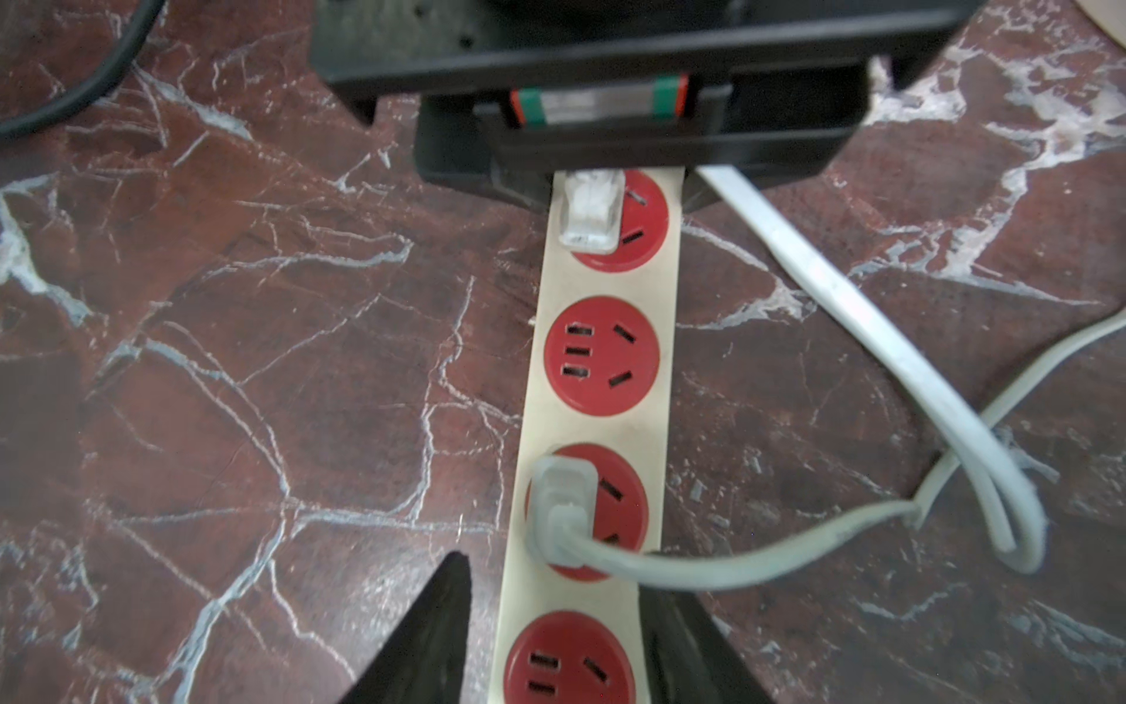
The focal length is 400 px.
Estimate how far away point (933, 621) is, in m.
0.135
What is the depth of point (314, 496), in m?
0.156
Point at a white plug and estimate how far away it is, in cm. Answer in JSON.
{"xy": [596, 186], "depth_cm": 11.3}
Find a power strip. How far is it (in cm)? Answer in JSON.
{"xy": [537, 592], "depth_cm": 11.5}
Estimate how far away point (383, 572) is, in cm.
14.9
